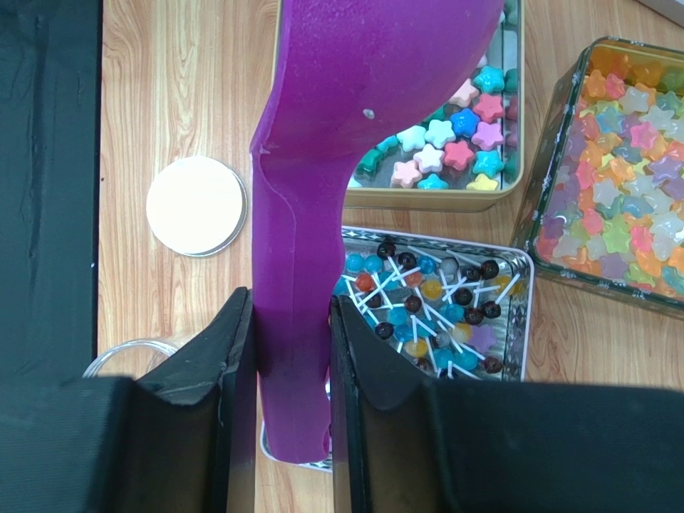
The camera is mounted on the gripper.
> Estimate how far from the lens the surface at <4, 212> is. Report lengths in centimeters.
39.1cm.
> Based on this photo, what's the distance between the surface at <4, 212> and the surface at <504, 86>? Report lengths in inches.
17.7in.
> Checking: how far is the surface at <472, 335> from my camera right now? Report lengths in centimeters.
36.2cm.
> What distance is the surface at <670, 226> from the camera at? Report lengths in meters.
0.364m.
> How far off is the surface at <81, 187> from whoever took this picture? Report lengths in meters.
0.395m.
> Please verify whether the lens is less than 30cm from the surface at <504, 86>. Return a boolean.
False
